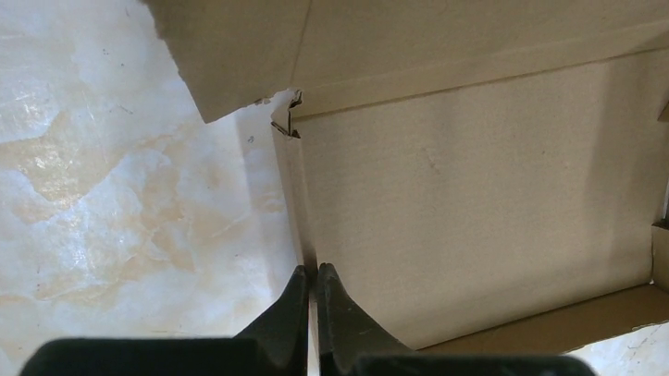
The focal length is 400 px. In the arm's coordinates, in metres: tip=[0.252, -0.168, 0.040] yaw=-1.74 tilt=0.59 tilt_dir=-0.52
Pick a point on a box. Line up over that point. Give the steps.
Box: at (490, 175)
Where the gripper would land: (306, 254)
Error right in the image ≈ 0.086 m
Error up in the image ≈ 0.029 m
Image right, in the arm's axes = (cos(yaw), sin(yaw)) = (cos(-1.74), sin(-1.74)) = (-0.168, -0.986)
Image up, in the arm's axes = (-sin(yaw), cos(yaw)) = (0.986, -0.168)
Move = error right × image right + error up × image up = 0.086 × (-0.168, -0.986) + 0.029 × (0.986, -0.168) = (0.014, -0.090) m
New position = tip + move = (0.252, -0.168) + (0.014, -0.090) = (0.266, -0.258) m
Length of the move = √(0.014² + (-0.090)²) = 0.091 m
Already lined up (within 0.02 m)? 0.091 ≥ 0.02, so no
